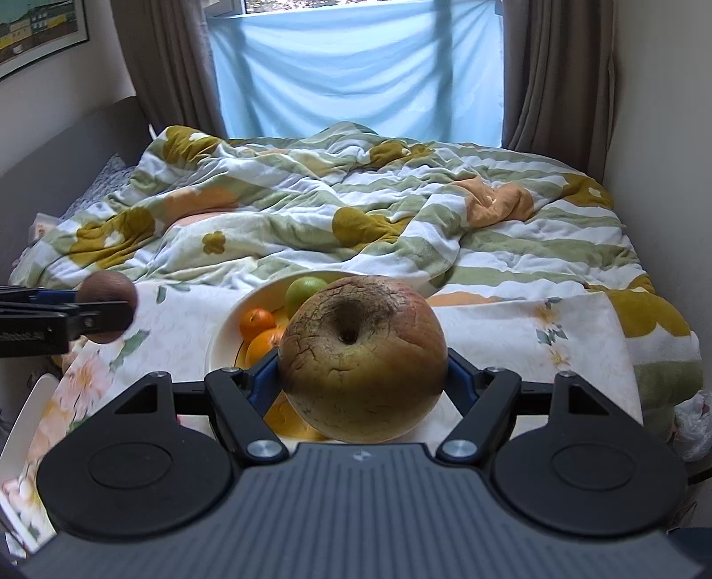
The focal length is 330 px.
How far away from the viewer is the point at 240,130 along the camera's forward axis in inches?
57.20

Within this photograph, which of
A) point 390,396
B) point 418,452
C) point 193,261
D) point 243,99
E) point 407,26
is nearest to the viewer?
point 418,452

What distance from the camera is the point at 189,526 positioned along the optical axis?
0.113 feet

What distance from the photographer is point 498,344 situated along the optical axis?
29.7 cm

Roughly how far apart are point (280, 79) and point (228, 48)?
0.321 m

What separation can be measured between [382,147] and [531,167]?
1.636ft

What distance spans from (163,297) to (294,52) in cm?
127.7

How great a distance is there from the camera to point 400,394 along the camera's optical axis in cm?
9.7

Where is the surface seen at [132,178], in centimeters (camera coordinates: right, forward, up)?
(-79.6, 92.3, 34.2)

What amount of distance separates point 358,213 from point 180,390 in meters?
0.662

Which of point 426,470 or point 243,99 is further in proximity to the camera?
point 243,99

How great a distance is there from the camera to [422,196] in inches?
32.39

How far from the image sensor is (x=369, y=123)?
52.86 inches

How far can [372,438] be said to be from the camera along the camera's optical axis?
0.103 metres

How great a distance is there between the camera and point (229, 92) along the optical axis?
1321mm

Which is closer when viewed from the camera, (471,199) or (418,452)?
(418,452)

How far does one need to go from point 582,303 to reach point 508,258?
37.3 cm

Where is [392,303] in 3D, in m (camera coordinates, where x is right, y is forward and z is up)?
(0.011, 0.111, -0.009)

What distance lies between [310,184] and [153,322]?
61.1 cm

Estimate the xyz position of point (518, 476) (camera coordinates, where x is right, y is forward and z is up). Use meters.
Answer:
(0.028, 0.046, -0.035)

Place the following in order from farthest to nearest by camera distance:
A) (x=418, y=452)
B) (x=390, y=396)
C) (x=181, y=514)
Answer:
(x=390, y=396) → (x=418, y=452) → (x=181, y=514)

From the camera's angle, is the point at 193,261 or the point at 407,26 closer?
the point at 193,261

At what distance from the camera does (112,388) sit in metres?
0.281
